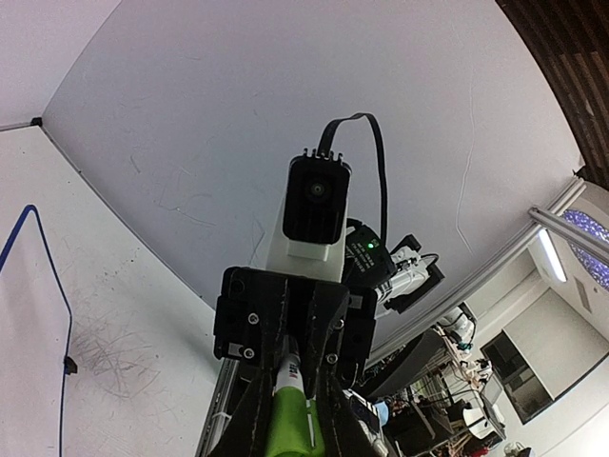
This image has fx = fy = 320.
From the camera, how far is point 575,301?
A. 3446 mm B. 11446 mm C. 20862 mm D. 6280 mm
A
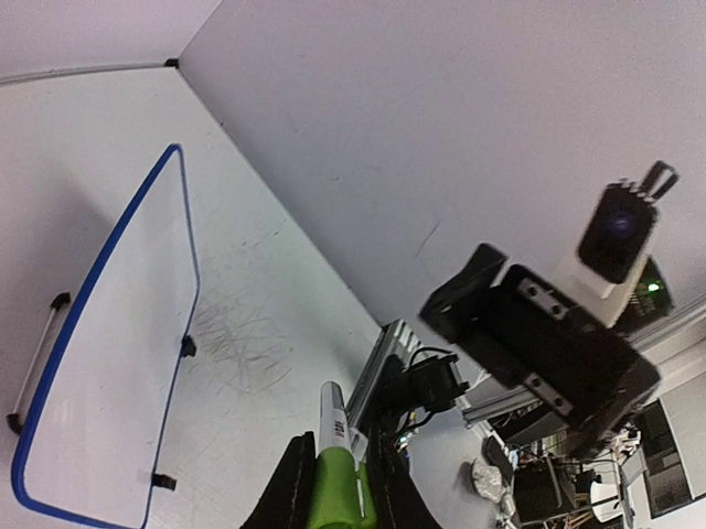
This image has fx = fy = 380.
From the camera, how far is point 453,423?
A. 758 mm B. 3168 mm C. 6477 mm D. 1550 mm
A
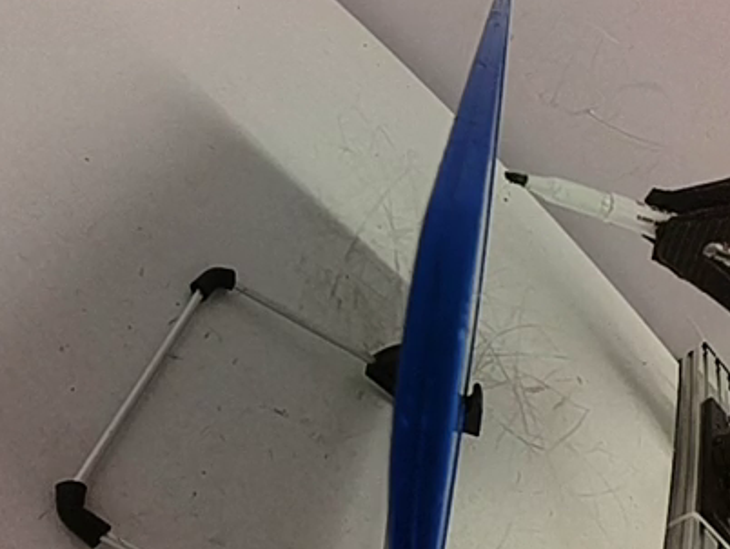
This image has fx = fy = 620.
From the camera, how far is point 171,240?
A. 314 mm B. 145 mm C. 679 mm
A
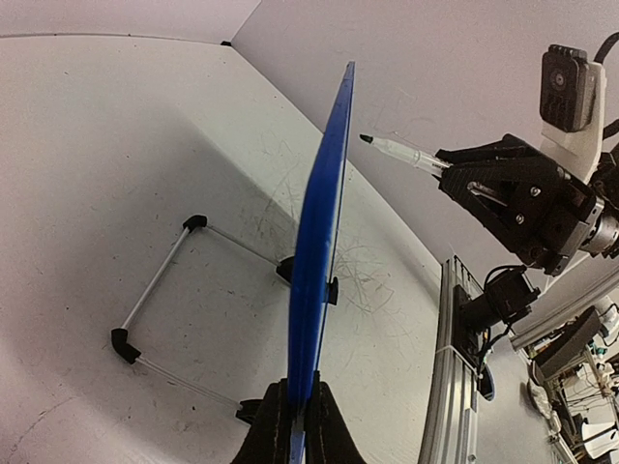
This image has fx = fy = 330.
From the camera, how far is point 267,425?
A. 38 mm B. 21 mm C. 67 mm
C
